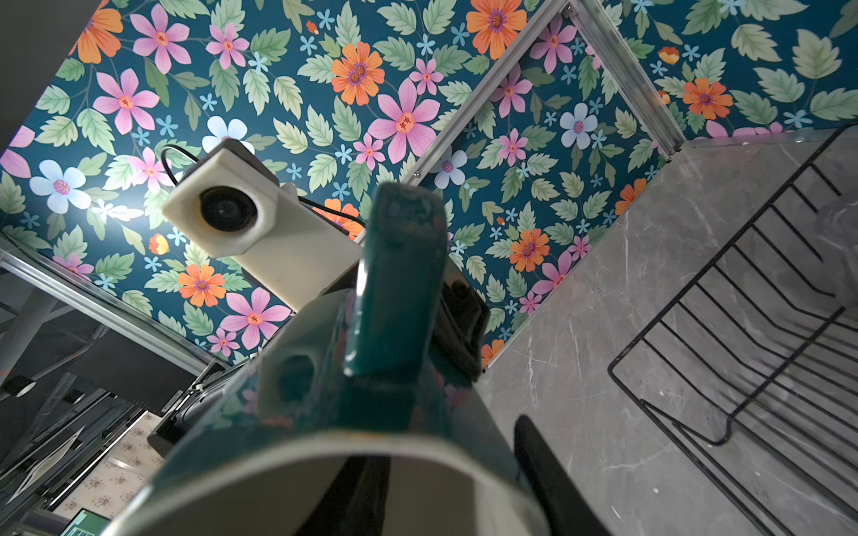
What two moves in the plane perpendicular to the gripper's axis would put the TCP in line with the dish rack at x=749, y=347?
0.348 m to the right, 0.149 m down
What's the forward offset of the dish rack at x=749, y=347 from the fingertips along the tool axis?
0.206 m
